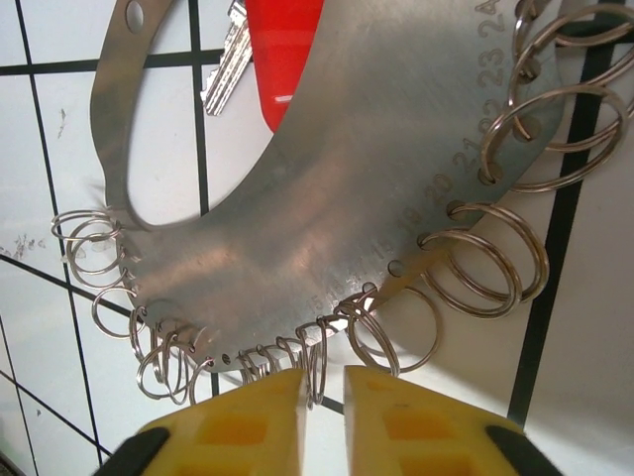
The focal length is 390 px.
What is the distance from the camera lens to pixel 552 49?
0.223ft

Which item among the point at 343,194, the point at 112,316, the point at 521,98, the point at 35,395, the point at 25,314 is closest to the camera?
the point at 521,98

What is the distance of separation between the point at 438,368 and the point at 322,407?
4.3 cm

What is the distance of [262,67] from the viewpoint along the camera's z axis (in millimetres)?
98

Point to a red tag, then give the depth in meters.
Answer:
[288,59], 0.093 meters

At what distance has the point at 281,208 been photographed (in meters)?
0.105

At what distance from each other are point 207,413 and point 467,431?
4.4 cm

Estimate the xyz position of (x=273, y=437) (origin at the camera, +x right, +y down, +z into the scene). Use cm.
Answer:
(-0.7, 3.1, 6.1)

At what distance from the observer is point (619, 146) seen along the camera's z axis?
0.069 m

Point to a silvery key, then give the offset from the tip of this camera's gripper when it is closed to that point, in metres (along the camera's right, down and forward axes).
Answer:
(226, 69), offset (-0.027, -0.083, 0.016)

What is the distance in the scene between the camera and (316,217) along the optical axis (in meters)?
0.099

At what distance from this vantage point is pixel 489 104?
0.073m

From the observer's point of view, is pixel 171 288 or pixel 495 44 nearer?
pixel 495 44

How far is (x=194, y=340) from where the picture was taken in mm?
141

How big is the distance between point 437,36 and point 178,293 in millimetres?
113

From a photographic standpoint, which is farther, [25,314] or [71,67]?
[25,314]

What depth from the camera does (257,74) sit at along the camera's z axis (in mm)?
100

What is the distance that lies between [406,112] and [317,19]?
1.18 inches

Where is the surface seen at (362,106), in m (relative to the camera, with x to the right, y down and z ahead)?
(0.010, -0.030, 0.086)
